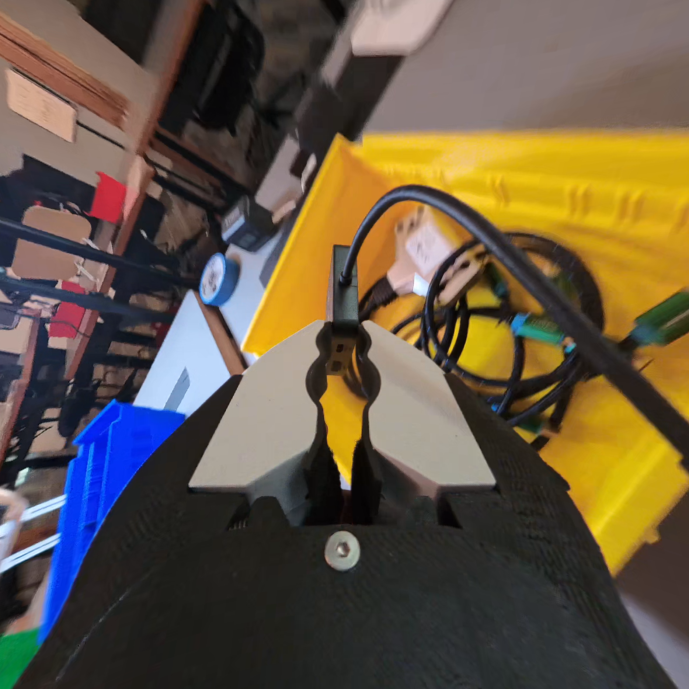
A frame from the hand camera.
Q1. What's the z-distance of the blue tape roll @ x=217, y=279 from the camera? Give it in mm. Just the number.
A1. 542

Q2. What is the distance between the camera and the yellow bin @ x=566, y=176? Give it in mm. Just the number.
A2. 157

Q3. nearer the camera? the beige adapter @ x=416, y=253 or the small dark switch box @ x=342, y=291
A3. small dark switch box

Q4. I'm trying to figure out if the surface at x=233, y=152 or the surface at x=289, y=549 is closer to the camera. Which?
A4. surface at x=289, y=549

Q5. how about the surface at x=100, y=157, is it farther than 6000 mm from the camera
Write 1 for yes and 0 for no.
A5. 0

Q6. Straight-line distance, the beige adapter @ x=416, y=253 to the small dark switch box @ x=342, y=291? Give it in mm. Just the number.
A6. 144

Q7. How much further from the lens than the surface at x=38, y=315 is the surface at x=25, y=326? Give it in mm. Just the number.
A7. 405

